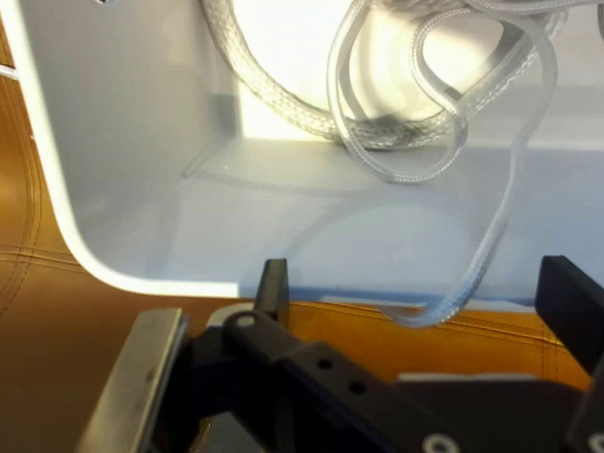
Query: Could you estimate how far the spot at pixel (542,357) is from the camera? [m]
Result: 0.329
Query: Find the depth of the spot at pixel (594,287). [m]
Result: 0.125
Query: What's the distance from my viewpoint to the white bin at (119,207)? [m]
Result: 0.187
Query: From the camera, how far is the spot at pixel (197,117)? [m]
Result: 0.264
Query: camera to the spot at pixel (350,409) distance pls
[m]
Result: 0.077
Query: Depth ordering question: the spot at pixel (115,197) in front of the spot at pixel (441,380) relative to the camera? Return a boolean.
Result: False
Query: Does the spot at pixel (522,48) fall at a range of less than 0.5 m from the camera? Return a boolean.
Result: True
